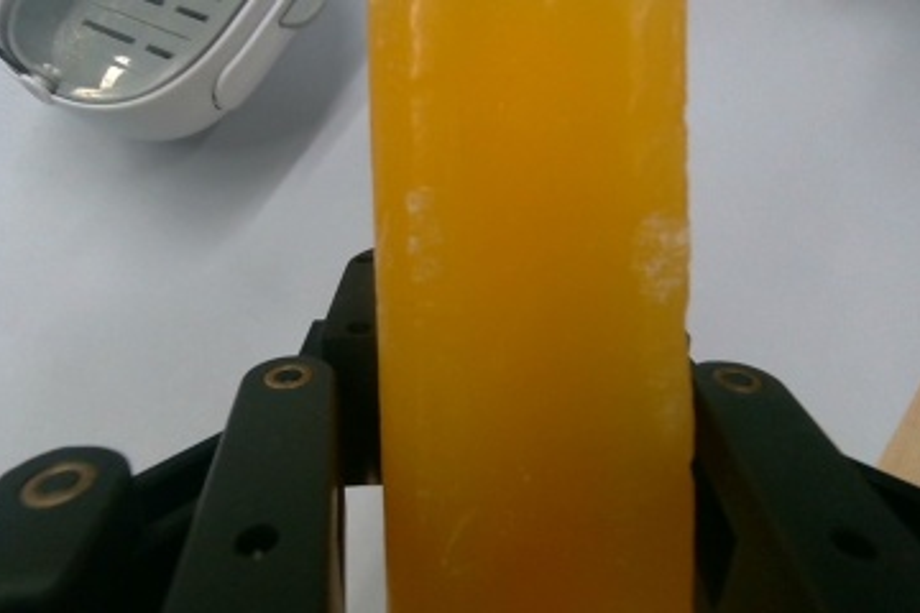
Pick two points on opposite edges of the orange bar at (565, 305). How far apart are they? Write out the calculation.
True size ≈ 3.9 cm
Edges: (378, 309), (685, 303)
Size in pixels = √((685 - 378)² + (309 - 303)²) = 307 px
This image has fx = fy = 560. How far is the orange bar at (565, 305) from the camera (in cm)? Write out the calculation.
Distance = focal length · true size / size in pixels = 560 · 3.9 / 307 = 7.1 cm
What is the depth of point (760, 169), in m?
0.225
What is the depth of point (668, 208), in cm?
6.9
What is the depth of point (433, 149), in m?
0.067
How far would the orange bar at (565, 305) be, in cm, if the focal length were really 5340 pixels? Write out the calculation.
Distance = focal length · true size / size in pixels = 5340 · 3.9 / 307 = 67.8 cm
